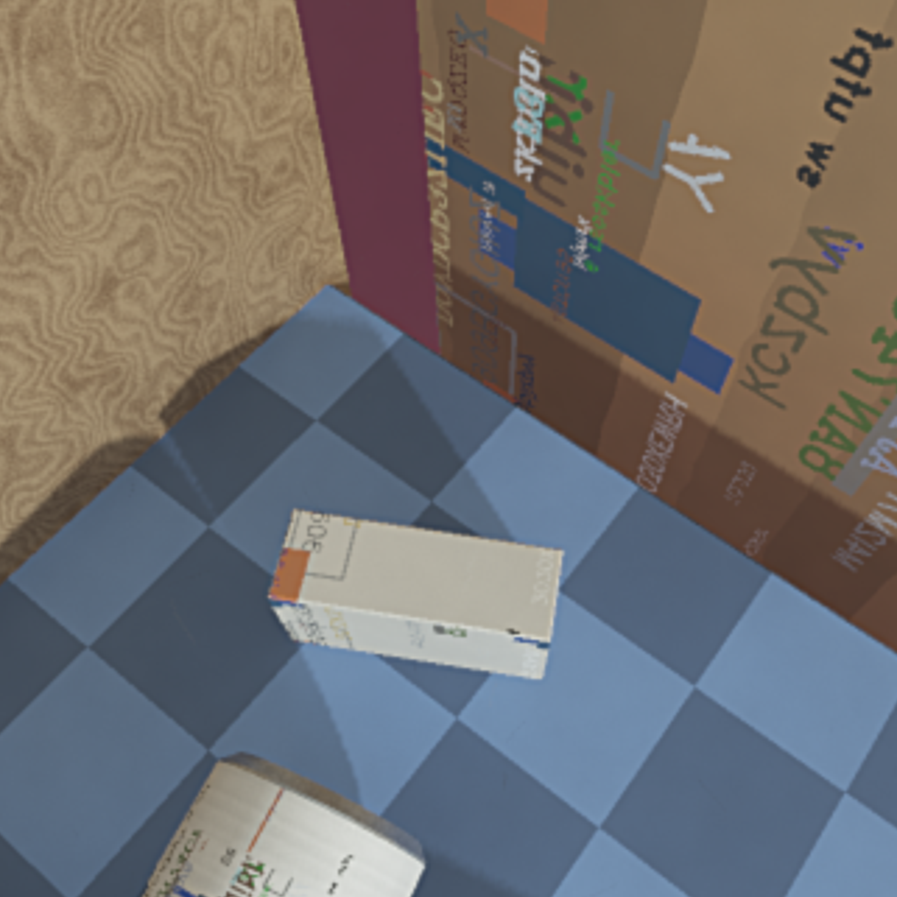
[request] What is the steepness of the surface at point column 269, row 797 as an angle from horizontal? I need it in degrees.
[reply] Roughly 13 deg
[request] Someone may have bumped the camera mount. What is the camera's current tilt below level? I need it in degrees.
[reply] Roughly 60 deg
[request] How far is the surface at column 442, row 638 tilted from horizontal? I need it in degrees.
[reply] Roughly 89 deg
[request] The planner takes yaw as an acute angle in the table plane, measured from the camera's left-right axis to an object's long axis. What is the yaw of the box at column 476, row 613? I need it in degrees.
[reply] Roughly 11 deg
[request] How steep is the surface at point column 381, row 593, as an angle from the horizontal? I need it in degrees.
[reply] Roughly 0 deg
